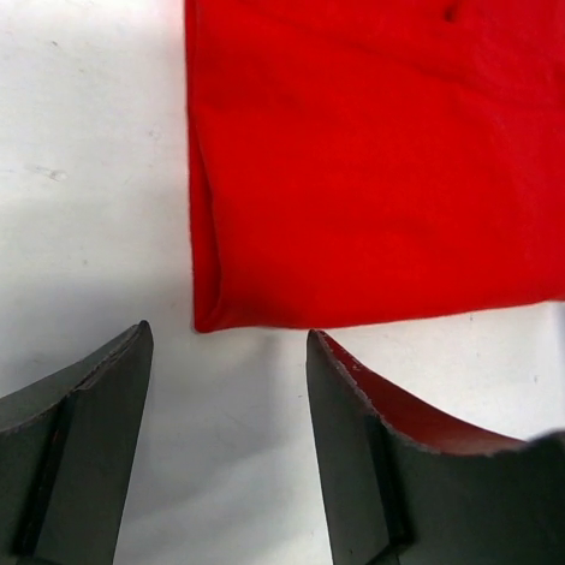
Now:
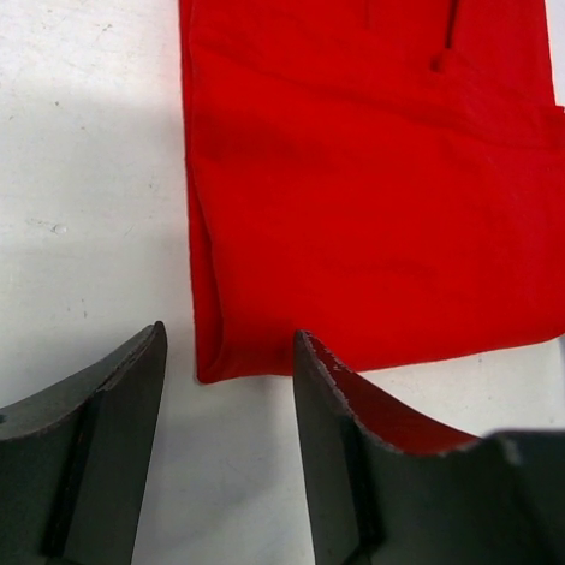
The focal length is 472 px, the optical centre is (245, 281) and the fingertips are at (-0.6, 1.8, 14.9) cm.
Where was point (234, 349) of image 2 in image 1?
[232, 302]
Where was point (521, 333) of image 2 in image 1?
[517, 295]
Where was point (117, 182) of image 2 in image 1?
[116, 128]
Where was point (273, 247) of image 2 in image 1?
[273, 200]
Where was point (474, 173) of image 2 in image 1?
[480, 131]
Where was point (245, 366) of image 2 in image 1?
[243, 317]
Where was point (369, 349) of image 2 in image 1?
[364, 304]
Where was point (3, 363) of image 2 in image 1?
[2, 308]
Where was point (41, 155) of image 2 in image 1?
[39, 98]
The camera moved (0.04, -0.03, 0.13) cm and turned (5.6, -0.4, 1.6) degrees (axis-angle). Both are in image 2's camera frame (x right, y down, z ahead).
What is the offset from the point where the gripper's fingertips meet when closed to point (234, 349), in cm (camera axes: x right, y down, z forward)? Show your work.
Match in image 1: (232, 302)
Lens distortion: small
With the camera's turn undone = (232, 302) rotated by (-5.6, 0.4, -1.6) degrees = (236, 349)
Parallax in x = 236 − 234 = 2 px, too small to triangulate
Depth by eye ≈ 15.9 cm
Right of the camera = (x − centre x) × depth ÷ focal length = (234 − 245) × 15.9 ÷ 472 = -0.4 cm
Down from the camera = (y − centre y) × depth ÷ focal length = (349 − 281) × 15.9 ÷ 472 = 2.3 cm
Offset = (right, down, depth) − fingertips = (-0.4, 2.3, 15.9) − (-0.6, 1.8, 14.9) = (0.2, 0.5, 1.0) cm
Between the fingers? maybe
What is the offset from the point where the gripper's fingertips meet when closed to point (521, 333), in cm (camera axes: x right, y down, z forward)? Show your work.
Match in image 1: (517, 295)
Lens distortion: small
With the camera's turn undone = (517, 295) rotated by (-5.6, 0.4, -1.6) degrees = (524, 334)
Parallax in x = 524 − 521 = 3 px, too small to triangulate
Depth by eye ≈ 24.1 cm
Right of the camera = (x − centre x) × depth ÷ focal length = (521 − 245) × 24.1 ÷ 472 = 14.1 cm
Down from the camera = (y − centre y) × depth ÷ focal length = (333 − 281) × 24.1 ÷ 472 = 2.7 cm
Offset = (right, down, depth) − fingertips = (14.1, 2.7, 24.1) − (-0.6, 1.8, 14.9) = (14.7, 0.9, 9.2) cm
Between the fingers? no
